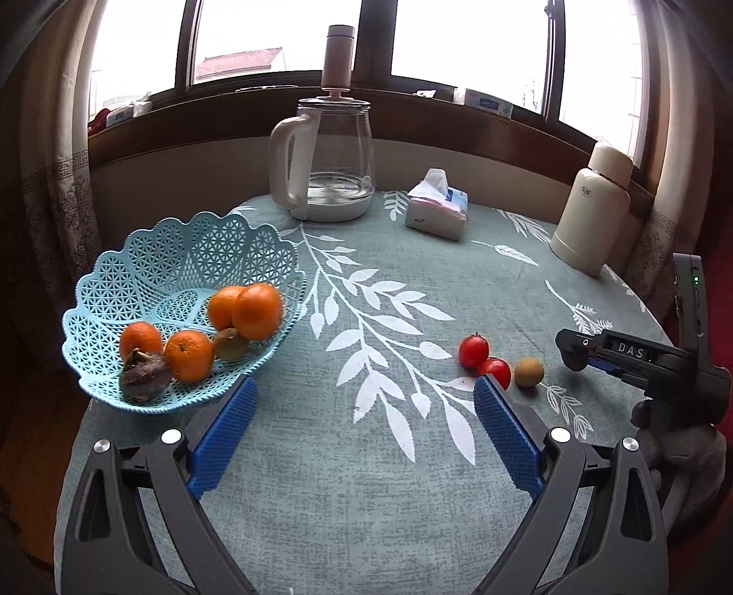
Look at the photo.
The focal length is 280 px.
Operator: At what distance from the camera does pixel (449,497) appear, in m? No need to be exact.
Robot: about 0.14 m
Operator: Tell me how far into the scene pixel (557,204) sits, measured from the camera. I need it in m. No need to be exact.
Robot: about 0.62 m
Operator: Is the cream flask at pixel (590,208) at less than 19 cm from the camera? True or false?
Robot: false
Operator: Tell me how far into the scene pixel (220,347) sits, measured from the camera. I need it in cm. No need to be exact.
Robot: about 19 cm
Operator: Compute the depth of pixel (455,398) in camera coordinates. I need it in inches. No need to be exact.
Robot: about 8 in
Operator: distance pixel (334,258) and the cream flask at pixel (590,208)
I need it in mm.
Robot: about 448 mm
